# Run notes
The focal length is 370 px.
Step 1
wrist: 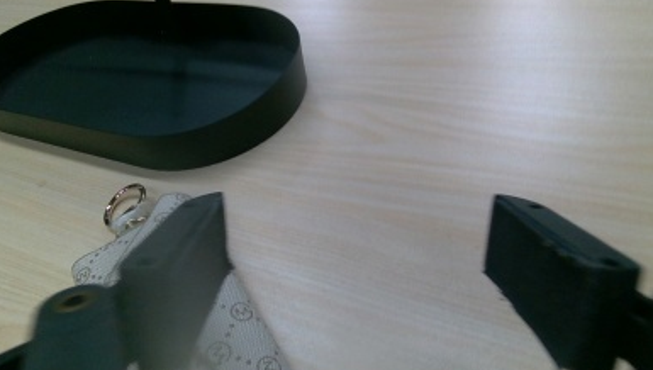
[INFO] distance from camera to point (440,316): 152 millimetres
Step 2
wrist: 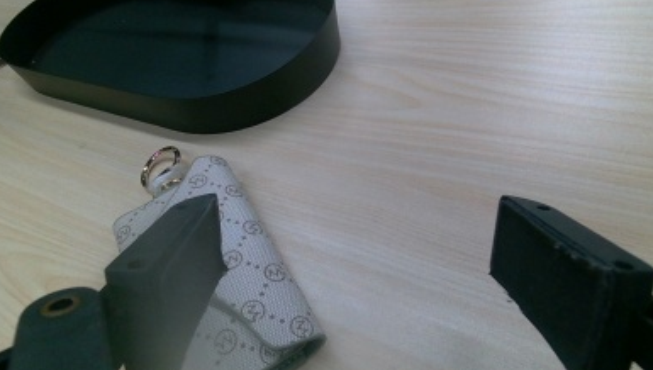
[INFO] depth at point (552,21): 236 millimetres
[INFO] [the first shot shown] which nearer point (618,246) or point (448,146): Point (618,246)
